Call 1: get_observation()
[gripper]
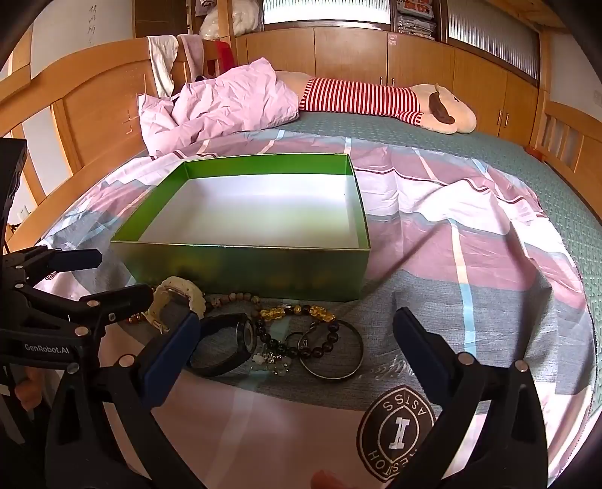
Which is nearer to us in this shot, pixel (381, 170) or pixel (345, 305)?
Pixel (345, 305)
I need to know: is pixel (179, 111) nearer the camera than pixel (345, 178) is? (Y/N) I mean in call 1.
N
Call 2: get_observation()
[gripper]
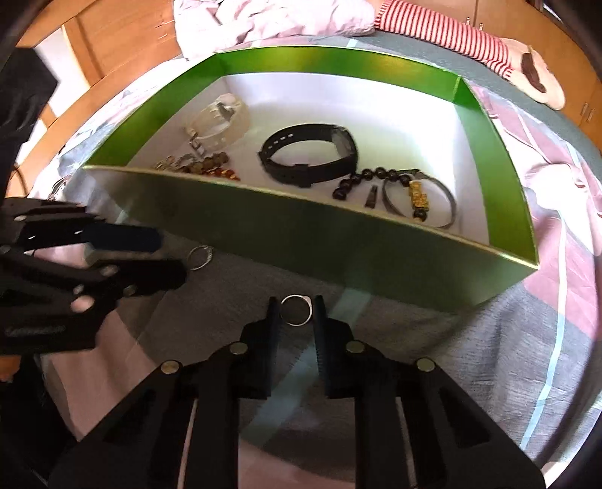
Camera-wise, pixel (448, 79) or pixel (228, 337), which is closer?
Pixel (228, 337)
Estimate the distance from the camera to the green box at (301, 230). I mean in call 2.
88 mm
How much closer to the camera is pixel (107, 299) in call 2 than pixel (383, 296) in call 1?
148 mm
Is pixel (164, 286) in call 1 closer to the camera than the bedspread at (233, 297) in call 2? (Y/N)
N
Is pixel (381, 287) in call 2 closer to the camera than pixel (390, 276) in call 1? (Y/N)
Y
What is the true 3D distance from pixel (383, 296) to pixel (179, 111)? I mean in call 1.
770 mm
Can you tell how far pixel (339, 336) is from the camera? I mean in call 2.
85 mm
